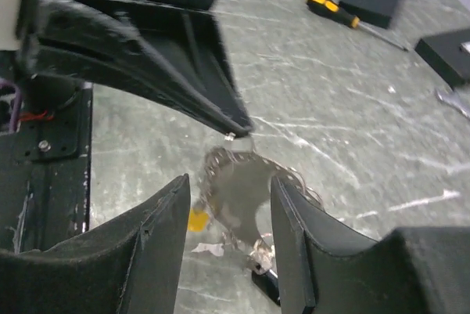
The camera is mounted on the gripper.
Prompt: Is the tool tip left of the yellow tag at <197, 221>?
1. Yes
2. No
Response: 2

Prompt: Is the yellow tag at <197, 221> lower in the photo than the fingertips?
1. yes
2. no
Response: 1

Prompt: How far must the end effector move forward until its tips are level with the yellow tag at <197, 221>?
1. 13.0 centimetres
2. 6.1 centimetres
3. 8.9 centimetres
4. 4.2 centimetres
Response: 3

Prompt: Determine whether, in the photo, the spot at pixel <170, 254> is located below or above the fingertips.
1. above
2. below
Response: 2

